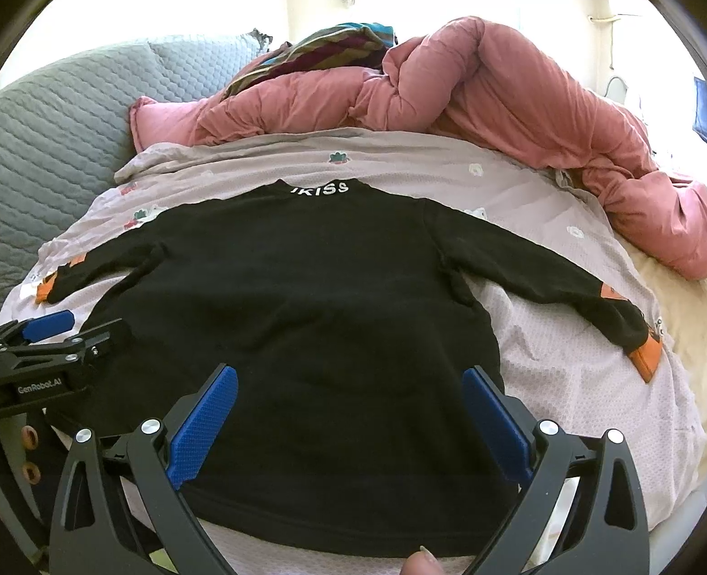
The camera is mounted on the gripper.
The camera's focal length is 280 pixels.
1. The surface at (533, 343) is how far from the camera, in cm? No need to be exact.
21
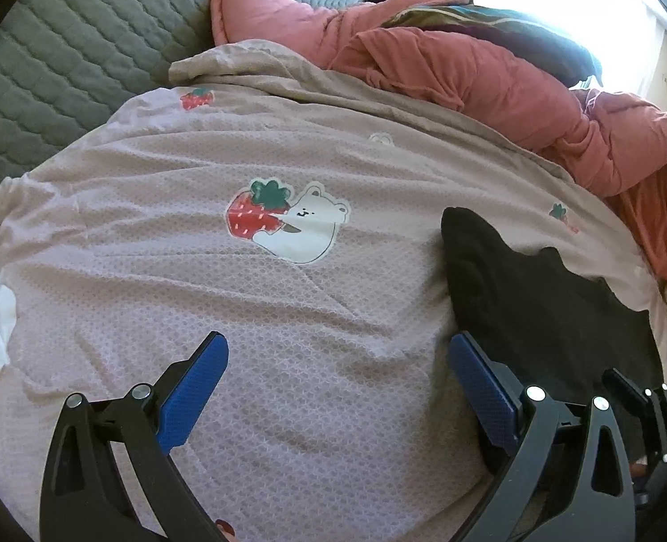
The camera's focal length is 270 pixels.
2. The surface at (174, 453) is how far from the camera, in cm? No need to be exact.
9
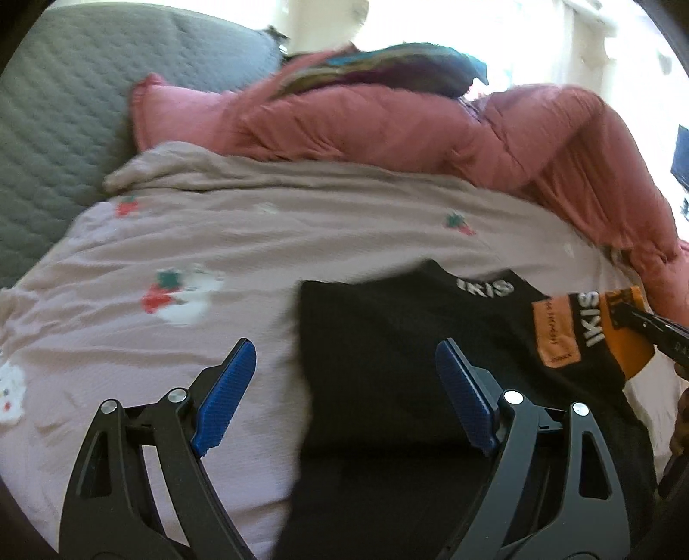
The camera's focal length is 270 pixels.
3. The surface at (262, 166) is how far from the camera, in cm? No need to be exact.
44
